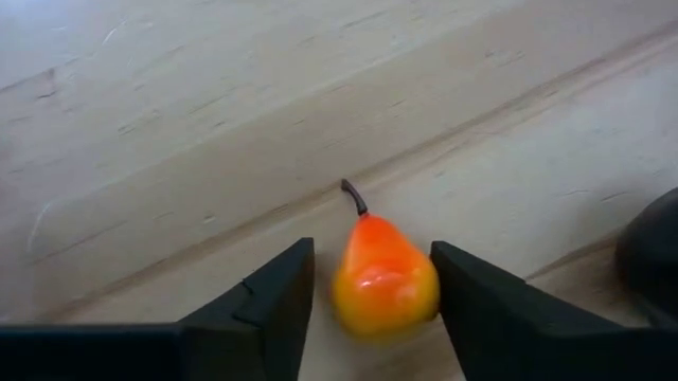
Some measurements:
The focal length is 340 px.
Operator: How far off is the point at (461,20) from whoever took this picture?
Robot: 12.0 centimetres
Operator: How far is the point at (413,250) from me, looking through this camera?
Robot: 9.4 centimetres
Operator: camera to the small orange pear-shaped fruit at (382,277) distance pls
Robot: 8.7 centimetres
Operator: What distance separates the point at (394,251) from the camera?
Robot: 9.2 centimetres
Operator: camera to the point at (443,102) distance pls
Robot: 11.7 centimetres
Operator: I want to know how far the point at (483,264) is from the camera.
Robot: 8.6 centimetres
Operator: the point at (641,109) further than 20 centimetres from cam
Answer yes or no.
Robot: no
